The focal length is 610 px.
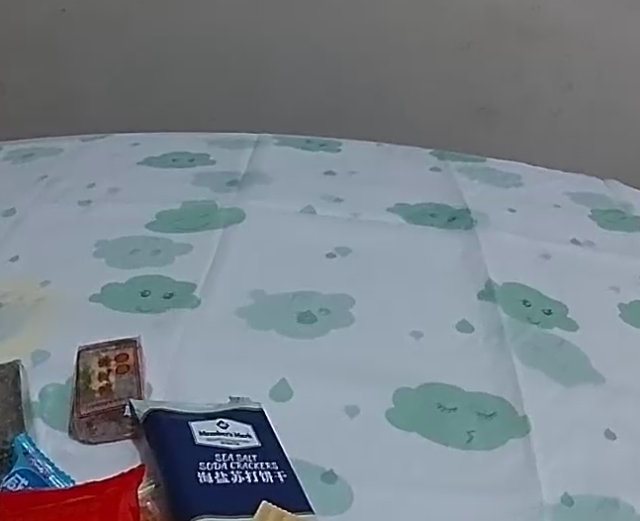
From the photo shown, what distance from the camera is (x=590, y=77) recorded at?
113.4 centimetres

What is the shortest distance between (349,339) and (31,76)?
115.8 cm

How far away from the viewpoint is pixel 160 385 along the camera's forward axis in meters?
0.288

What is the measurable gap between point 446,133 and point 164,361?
1031 millimetres

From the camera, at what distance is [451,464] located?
0.847 feet

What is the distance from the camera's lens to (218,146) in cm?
56.4

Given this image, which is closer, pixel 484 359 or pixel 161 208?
pixel 484 359

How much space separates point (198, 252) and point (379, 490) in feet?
0.699

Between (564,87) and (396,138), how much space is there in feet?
1.220

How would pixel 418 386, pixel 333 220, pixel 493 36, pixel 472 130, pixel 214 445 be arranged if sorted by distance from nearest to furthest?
pixel 214 445
pixel 418 386
pixel 333 220
pixel 493 36
pixel 472 130

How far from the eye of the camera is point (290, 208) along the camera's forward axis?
1.488 ft

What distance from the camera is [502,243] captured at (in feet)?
1.428

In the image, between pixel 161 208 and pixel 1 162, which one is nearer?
pixel 161 208

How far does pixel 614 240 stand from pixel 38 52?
1158mm

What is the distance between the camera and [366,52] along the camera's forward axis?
3.785ft

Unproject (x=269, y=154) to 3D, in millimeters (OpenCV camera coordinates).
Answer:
(-43, -97, 547)

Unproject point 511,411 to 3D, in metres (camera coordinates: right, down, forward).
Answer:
(0.098, 0.070, 0.290)

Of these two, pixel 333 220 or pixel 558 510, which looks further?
pixel 333 220

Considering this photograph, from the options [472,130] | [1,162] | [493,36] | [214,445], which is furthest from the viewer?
[472,130]

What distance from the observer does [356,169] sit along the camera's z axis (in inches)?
20.67

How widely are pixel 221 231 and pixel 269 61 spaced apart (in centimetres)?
84.3

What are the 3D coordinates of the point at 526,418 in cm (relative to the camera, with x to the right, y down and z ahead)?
(10.5, 7.3, 28.7)

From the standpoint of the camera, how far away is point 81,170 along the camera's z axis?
1.686 feet
